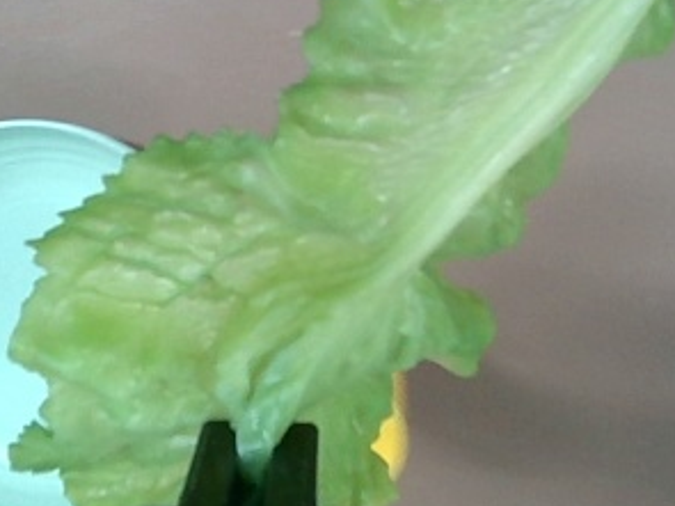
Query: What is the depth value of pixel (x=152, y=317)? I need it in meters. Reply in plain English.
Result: 0.158 meters.
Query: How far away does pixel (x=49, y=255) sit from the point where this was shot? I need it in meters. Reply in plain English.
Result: The camera is 0.165 meters from pixel (x=49, y=255).
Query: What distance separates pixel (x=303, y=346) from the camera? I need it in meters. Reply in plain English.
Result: I'd say 0.152 meters.
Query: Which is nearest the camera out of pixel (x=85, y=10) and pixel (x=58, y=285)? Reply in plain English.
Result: Pixel (x=58, y=285) is closest.
